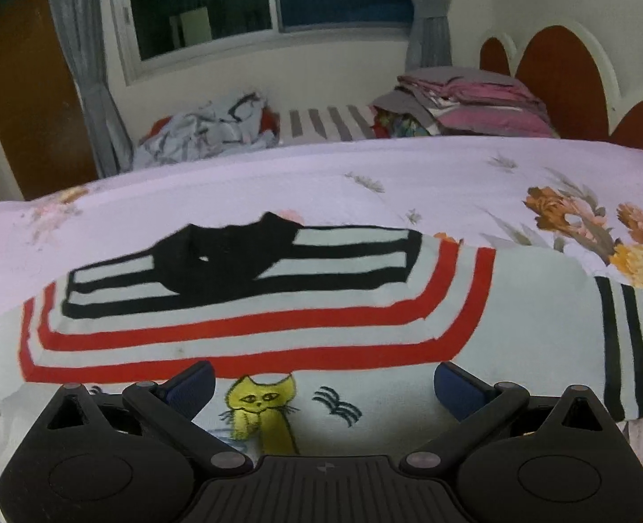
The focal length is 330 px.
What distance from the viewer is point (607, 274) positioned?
0.260 m

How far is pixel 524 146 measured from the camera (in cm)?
48.9

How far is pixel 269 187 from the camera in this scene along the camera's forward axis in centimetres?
42.9

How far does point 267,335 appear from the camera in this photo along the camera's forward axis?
0.813ft

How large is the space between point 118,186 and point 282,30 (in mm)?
1527

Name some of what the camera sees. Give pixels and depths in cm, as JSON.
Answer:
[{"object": "headboard", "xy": [563, 78], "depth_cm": 92.9}, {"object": "small white sweater", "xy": [282, 328], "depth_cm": 25.1}]

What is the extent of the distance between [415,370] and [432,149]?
0.390m

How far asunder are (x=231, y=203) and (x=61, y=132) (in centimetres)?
208.9

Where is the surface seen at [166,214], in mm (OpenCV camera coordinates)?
(-205, -64, 404)

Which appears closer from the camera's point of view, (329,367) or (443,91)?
(329,367)

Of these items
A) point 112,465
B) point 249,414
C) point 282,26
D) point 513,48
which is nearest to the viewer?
point 112,465

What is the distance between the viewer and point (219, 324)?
0.261 meters

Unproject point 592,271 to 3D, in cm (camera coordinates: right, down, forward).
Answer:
(28.9, 0.5, 26.7)

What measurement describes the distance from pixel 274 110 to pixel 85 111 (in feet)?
3.729

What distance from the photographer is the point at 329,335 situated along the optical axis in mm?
241

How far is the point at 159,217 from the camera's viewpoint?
400mm

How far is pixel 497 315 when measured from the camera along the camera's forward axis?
236 mm

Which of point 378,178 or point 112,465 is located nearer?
point 112,465
